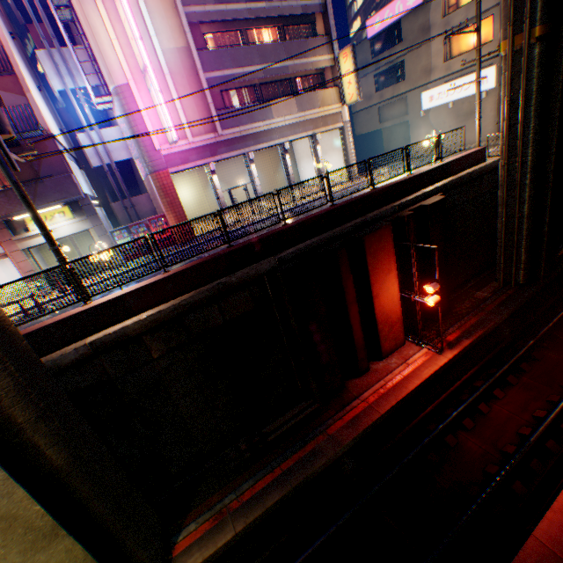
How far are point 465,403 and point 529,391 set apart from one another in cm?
258

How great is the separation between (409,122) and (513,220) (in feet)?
63.9

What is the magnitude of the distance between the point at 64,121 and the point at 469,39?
114ft

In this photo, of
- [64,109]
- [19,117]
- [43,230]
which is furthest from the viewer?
[64,109]

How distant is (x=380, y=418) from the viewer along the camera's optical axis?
10.5 m

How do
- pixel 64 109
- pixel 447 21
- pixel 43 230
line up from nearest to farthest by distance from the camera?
pixel 43 230, pixel 447 21, pixel 64 109

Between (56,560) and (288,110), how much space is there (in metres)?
23.2

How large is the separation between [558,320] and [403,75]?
26.2 meters

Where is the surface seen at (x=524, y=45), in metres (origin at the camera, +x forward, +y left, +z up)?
(10.91, -9.43, 9.16)

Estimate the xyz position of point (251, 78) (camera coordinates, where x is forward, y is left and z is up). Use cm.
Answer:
(1808, 195, 1302)

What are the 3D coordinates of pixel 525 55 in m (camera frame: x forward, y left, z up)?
(11.02, -9.56, 8.84)

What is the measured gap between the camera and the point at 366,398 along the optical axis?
1121cm

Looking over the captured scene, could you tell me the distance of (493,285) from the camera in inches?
617

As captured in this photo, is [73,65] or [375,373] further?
[73,65]

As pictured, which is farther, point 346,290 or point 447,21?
point 447,21

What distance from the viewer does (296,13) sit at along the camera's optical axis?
18.5 m

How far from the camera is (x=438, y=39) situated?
23219mm

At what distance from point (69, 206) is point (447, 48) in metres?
30.7

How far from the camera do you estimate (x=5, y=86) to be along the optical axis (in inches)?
543

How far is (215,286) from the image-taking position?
892cm

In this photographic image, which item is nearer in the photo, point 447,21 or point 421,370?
point 421,370

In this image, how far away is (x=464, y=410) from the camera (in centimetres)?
1080

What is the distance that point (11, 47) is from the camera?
14.8 m
